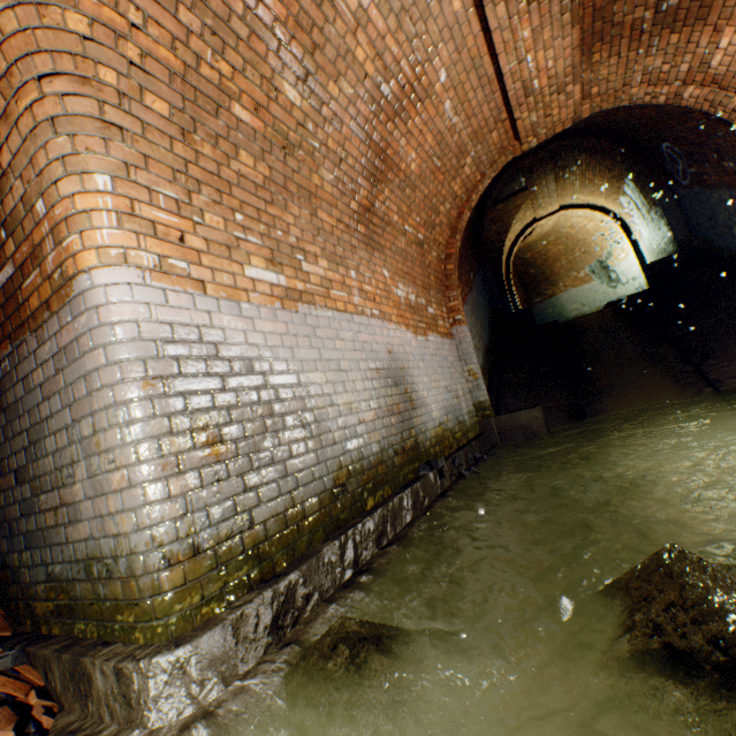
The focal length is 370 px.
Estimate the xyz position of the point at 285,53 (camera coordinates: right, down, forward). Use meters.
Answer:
(-0.60, -2.29, 2.68)

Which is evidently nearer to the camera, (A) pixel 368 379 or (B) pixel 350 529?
(B) pixel 350 529

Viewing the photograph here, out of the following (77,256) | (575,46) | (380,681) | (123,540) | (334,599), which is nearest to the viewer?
(380,681)

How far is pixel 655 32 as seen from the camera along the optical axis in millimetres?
4042

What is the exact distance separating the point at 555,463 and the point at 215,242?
4.78 meters

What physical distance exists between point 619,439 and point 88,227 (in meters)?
6.30

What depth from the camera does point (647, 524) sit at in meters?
2.90

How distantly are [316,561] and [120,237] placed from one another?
76.9 inches

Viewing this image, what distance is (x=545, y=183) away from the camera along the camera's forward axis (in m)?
12.0

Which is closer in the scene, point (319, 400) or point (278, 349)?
point (278, 349)

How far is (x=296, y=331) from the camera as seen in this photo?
2690 mm

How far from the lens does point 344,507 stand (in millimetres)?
2581

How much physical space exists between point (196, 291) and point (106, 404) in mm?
738

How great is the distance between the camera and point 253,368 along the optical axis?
224 centimetres

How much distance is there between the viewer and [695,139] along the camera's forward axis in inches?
249

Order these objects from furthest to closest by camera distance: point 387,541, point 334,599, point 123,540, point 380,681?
point 387,541 → point 334,599 → point 123,540 → point 380,681

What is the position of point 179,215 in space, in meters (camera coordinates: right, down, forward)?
(-1.06, -0.85, 2.06)

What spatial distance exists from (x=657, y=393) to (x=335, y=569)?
595cm

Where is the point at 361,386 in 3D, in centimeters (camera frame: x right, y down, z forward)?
(-6, 16, 324)

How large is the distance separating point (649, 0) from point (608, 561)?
5.28m

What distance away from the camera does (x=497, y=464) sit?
15.6ft

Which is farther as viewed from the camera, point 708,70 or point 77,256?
point 708,70

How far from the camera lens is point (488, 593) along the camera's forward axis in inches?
74.0
